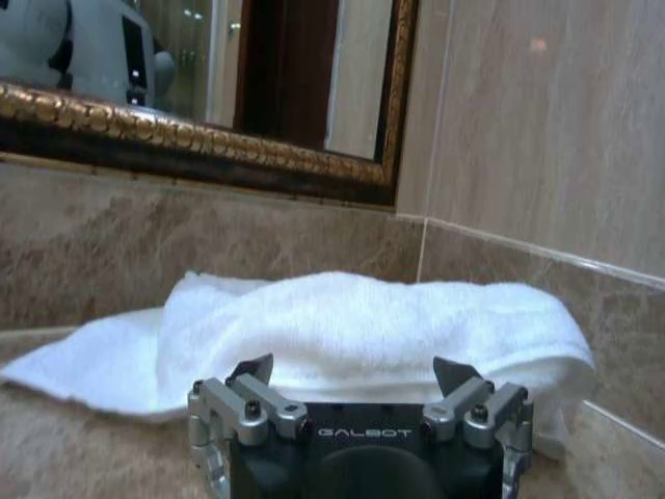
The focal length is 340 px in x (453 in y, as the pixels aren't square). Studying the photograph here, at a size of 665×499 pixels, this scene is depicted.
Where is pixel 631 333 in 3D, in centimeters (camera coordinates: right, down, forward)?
(30.9, 6.3, 35.3)

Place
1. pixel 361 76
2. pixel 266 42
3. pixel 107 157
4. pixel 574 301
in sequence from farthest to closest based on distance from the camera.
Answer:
pixel 266 42 → pixel 361 76 → pixel 574 301 → pixel 107 157

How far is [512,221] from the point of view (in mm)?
474

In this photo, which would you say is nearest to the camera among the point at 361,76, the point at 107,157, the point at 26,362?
the point at 26,362

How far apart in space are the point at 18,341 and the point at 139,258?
11.3 cm

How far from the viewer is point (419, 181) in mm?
592

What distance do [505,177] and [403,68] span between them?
19.2 centimetres

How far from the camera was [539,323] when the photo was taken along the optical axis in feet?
0.79

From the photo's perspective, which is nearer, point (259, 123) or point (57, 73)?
point (57, 73)

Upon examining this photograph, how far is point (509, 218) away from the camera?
0.48 meters

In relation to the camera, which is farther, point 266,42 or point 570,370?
point 266,42

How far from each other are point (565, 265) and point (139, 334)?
1.545ft

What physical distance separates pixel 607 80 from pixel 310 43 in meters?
0.86

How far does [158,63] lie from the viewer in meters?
1.04

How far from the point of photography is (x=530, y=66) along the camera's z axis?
46.8 cm

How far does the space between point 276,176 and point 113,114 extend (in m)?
0.18

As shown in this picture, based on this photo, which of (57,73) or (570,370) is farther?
(57,73)

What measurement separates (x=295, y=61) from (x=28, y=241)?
1.00 metres

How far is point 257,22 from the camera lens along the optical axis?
1.36m

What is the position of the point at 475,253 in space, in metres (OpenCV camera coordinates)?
(0.208, 0.001, 0.505)

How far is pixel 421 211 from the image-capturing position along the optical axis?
0.59m

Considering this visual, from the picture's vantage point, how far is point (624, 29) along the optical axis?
385mm

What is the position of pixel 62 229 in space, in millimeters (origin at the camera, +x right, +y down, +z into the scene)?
(-269, -17, 335)
